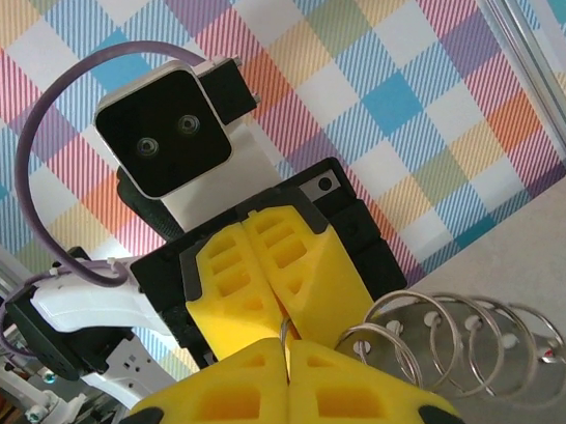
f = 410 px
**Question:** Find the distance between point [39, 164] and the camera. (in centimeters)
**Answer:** around 72.7 cm

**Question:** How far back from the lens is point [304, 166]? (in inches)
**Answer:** around 30.2 in

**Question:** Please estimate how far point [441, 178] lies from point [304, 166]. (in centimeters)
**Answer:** around 27.4 cm

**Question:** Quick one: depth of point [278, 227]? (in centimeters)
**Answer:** around 13.7 cm

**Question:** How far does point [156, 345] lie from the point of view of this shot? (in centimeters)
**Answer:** around 84.1 cm

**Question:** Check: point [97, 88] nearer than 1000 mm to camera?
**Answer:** yes

